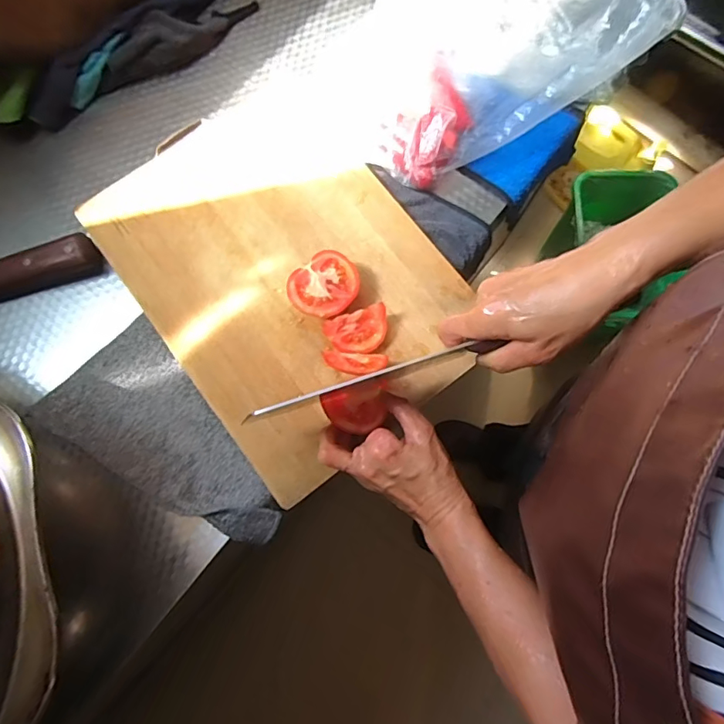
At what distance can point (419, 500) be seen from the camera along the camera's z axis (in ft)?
1.26

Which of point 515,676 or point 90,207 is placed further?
point 90,207

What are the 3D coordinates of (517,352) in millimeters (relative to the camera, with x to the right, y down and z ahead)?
(106, -7, 340)

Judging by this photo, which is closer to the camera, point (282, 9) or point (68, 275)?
point (68, 275)

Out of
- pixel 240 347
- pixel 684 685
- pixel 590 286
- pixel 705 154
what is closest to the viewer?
pixel 684 685

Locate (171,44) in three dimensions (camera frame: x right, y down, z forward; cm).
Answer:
(-20.2, -33.7, 53.1)

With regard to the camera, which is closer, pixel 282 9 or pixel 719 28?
pixel 282 9

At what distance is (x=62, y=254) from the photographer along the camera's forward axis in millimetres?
477

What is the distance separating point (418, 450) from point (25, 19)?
54.9 cm

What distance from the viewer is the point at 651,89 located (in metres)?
1.22

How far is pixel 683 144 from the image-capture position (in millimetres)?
1283

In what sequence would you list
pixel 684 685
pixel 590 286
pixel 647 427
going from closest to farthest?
pixel 684 685 < pixel 647 427 < pixel 590 286

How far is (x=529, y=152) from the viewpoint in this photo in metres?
0.54

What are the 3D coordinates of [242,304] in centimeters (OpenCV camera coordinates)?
(-11.3, -5.4, 47.4)

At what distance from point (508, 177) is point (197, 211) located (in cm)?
32.3

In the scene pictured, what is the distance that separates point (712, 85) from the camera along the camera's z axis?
1172 mm

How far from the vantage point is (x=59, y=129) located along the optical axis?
1.756ft

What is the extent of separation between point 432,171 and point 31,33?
415 millimetres

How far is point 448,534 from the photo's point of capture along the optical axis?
1.242 feet

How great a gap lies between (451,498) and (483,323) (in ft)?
0.46

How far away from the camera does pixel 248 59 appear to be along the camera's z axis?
55.7 centimetres

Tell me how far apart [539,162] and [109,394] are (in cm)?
49.9

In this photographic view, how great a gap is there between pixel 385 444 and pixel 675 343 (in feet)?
0.69
